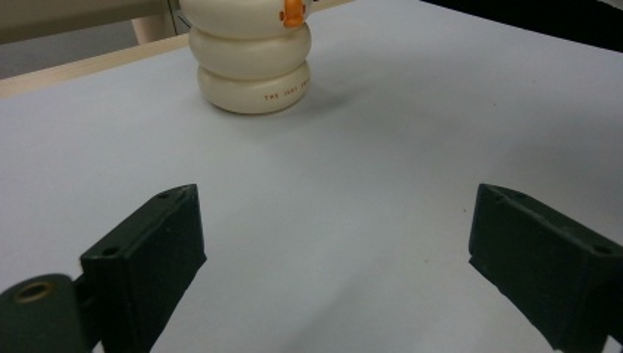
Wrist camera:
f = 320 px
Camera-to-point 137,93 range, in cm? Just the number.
30.5
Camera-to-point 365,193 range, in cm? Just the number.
22.3
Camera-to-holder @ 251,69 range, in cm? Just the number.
24.7
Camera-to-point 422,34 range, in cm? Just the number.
43.8
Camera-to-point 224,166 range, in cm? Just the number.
23.6
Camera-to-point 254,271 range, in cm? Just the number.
17.7
